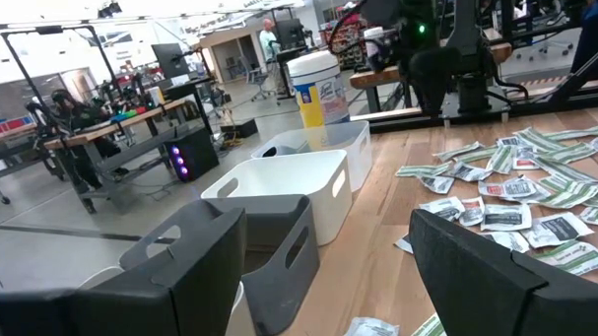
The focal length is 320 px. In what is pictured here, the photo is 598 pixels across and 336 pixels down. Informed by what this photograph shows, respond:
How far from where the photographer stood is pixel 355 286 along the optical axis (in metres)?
0.335

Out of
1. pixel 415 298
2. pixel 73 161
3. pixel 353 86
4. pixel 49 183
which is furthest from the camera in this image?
pixel 49 183

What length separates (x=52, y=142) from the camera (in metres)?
3.108

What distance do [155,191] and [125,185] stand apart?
0.779m

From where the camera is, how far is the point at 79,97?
3381 mm

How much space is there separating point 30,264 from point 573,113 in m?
3.531

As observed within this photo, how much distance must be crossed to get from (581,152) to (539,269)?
52.5 centimetres

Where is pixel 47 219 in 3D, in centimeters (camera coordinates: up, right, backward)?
(-58.6, -286.2, -365.4)

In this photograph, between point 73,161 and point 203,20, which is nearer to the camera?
point 73,161

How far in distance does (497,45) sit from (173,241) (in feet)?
5.177

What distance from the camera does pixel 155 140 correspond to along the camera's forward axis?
133.69 inches

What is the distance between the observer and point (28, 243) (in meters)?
3.079

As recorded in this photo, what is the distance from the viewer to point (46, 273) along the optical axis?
7.886 feet

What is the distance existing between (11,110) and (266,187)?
20.029 ft

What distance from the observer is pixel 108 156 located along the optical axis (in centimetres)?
325.5

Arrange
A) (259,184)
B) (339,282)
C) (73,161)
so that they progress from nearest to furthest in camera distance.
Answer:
1. (339,282)
2. (259,184)
3. (73,161)

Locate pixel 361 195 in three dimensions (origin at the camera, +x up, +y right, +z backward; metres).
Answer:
(-0.045, 0.100, -0.511)

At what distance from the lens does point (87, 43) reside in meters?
3.844

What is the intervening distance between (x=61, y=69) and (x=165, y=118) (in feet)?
4.333

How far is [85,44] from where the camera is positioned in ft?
12.575

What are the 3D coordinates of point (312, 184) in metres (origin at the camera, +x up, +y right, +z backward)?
(-0.028, 0.023, -0.523)

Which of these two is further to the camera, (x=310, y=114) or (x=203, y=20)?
(x=203, y=20)

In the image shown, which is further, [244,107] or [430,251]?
[244,107]
